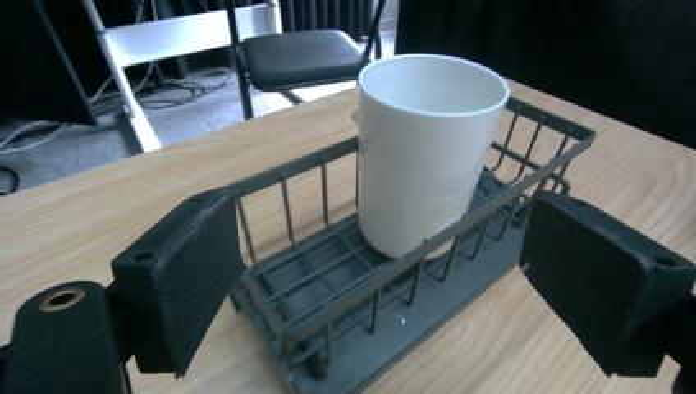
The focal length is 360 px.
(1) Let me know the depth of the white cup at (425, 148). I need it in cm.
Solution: 15.9
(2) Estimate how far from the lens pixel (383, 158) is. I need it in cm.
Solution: 17.4
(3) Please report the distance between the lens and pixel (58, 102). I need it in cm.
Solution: 135.4
